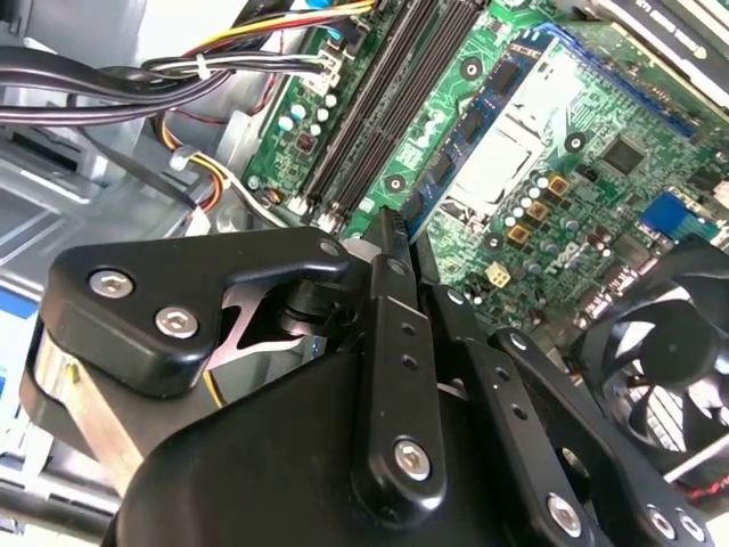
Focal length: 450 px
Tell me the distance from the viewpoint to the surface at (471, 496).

73mm

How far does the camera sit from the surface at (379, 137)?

253mm

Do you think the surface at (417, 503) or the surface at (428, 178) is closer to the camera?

the surface at (417, 503)

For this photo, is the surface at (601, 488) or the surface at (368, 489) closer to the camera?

the surface at (368, 489)

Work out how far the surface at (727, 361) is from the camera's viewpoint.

191mm

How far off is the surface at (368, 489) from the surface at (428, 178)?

129mm

